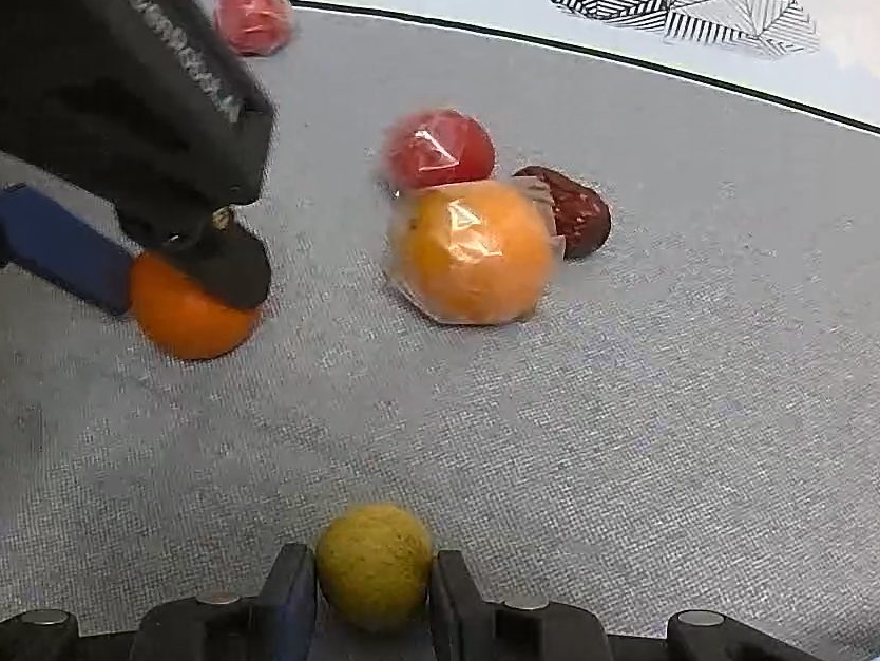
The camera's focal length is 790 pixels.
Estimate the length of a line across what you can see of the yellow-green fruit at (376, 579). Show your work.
True size ≈ 2.7 cm
Edge pixels: (366, 505), (385, 634)
Size in the image = √((385 - 366)² + (634 - 505)²) = 130 px
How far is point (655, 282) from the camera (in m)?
0.222
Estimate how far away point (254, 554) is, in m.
0.183
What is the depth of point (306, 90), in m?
0.297
